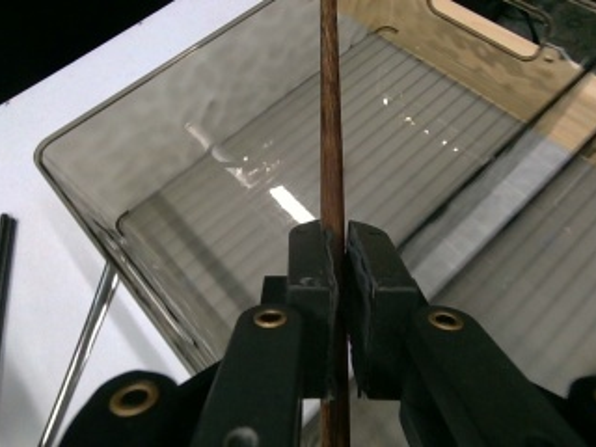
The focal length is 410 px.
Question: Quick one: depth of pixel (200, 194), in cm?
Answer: Approximately 26.2 centimeters.

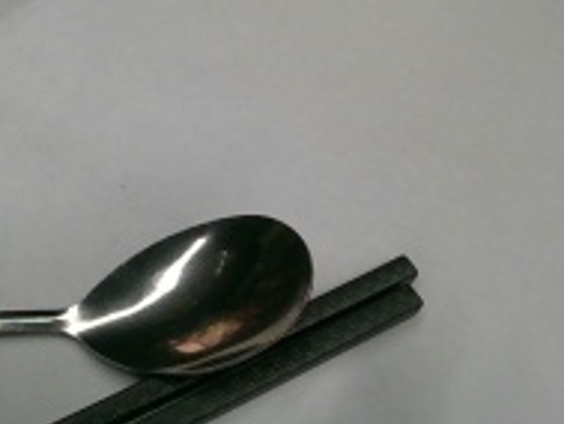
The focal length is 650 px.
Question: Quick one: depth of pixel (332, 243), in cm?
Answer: Approximately 16.8 centimeters.

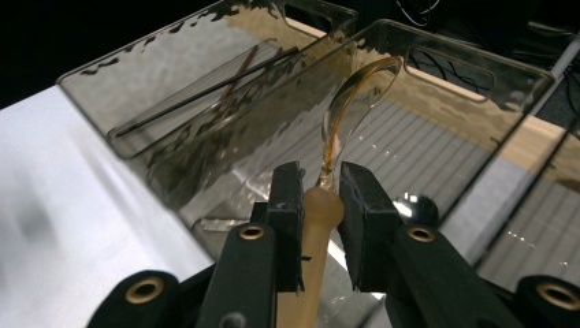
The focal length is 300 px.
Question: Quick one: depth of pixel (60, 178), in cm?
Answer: Approximately 30.3 centimeters.

